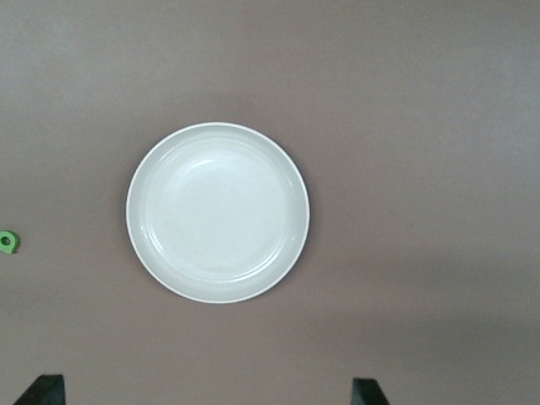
(1) Tell me the distance between the camera and the spot at pixel (63, 364). Report lengths in centimetres.
Solution: about 56.9 centimetres
(2) What depth would a depth sensor at the camera report for the spot at pixel (130, 199) in centimetres?
Solution: about 52.2 centimetres
(3) I'd like to know the distance between the spot at pixel (229, 50) and the spot at pixel (359, 10). Report lengths in centimetres.
Solution: about 14.5 centimetres
